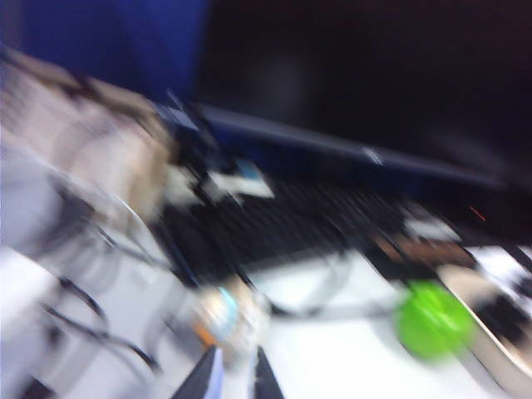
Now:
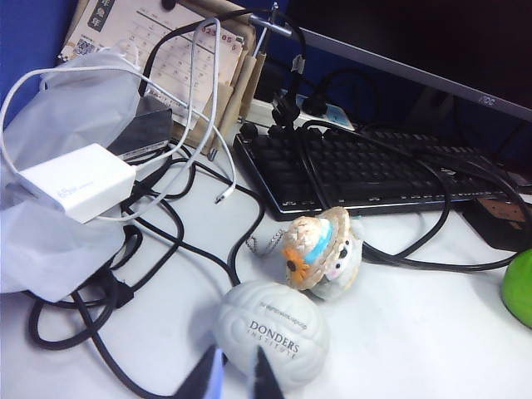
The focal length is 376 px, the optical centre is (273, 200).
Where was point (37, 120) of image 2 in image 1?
out of view
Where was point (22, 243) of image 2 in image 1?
out of view
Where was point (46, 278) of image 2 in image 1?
out of view
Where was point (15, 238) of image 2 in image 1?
out of view
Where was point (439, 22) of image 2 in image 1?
[324, 102]
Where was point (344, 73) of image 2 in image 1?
[257, 140]
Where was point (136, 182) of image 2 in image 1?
[59, 279]
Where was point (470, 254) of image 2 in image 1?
[372, 296]
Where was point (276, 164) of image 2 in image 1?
[193, 241]
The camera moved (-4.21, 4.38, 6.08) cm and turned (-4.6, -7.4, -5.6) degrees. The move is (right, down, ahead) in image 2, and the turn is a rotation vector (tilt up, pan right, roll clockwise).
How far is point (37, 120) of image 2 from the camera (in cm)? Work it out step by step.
In image 1: out of view, so can't triangulate
Depth: about 30.0 cm
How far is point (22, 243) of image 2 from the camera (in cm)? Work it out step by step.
In image 1: out of view, so can't triangulate
Depth: about 17.0 cm
